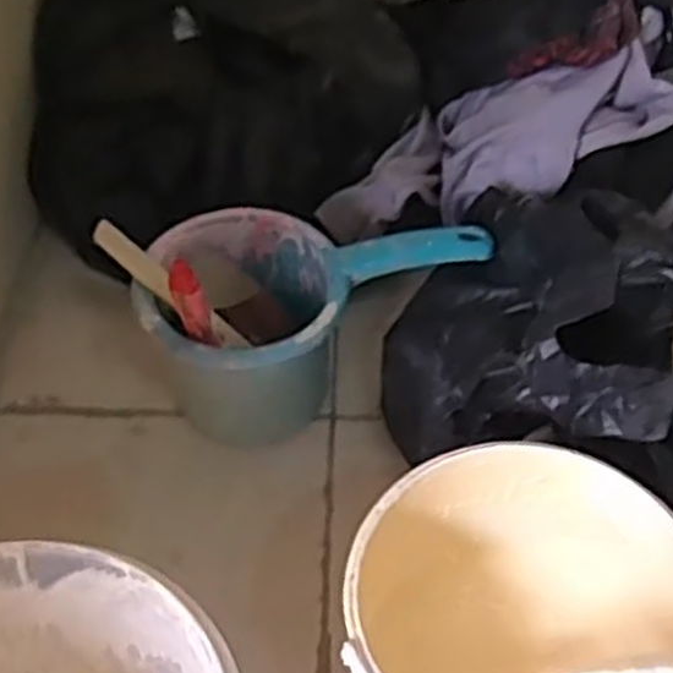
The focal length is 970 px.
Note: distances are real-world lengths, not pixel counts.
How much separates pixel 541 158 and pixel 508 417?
0.22m

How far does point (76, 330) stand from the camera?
79.2 centimetres

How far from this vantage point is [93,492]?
67.7 cm

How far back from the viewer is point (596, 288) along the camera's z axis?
0.54m

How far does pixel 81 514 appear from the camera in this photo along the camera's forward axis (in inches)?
26.04

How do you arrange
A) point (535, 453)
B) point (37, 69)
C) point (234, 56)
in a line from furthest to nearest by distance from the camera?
point (37, 69), point (234, 56), point (535, 453)

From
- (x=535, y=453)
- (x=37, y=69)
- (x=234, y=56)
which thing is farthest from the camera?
(x=37, y=69)

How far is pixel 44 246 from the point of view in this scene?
0.84 meters

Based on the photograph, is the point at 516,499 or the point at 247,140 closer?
the point at 516,499

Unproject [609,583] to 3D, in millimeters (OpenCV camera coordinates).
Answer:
(151, 136, 521)

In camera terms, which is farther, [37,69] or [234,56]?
[37,69]

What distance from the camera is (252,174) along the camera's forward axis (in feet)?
2.47

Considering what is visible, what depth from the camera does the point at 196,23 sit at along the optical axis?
0.79 m

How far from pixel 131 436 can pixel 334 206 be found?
0.761 feet

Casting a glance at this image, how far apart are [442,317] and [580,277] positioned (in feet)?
0.50

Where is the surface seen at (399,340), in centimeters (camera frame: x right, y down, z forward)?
(4.6, 0.3, 70.8)

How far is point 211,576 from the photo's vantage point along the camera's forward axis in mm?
636

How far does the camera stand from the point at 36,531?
0.65m

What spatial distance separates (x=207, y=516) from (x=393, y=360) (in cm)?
17.0

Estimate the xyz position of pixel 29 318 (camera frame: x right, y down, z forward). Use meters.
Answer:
(-0.237, -0.012, 0.790)

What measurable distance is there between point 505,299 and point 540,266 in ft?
0.21

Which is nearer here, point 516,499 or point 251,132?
point 516,499

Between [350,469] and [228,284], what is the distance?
16.1cm
